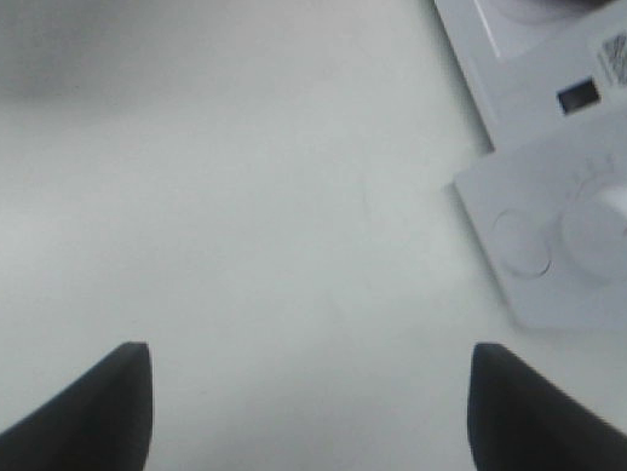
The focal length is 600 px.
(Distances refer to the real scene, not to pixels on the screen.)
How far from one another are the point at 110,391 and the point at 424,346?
25.5 cm

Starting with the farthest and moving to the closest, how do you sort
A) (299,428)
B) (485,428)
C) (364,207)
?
(364,207)
(299,428)
(485,428)

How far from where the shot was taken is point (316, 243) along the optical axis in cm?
31.5

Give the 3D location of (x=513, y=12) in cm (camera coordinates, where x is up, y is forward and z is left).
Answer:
(11.9, 32.4, -10.7)

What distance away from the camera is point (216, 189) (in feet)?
0.976

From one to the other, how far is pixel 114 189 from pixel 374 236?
0.447 feet

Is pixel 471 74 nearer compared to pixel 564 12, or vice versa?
pixel 471 74

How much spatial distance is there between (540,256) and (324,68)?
15.0 centimetres

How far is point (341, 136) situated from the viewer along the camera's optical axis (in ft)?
1.080

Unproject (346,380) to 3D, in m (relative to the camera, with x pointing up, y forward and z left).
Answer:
(-0.074, 0.311, -0.017)

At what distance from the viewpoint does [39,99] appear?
272mm

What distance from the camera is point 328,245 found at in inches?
12.49

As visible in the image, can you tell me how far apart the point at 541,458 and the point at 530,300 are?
218 mm

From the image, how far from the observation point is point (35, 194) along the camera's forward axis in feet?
0.871

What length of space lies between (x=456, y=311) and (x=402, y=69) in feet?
0.468

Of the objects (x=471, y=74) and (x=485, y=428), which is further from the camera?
(x=471, y=74)

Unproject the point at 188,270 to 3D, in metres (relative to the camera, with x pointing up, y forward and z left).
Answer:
(-0.017, 0.287, 0.059)

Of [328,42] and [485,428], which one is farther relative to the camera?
[328,42]

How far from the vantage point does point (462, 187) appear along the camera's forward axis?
0.315 m

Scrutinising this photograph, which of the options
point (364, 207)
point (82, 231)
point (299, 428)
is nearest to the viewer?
point (82, 231)

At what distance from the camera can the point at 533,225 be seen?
0.921 ft

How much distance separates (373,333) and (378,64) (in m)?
0.151

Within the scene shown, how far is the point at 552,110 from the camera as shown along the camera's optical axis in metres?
0.253
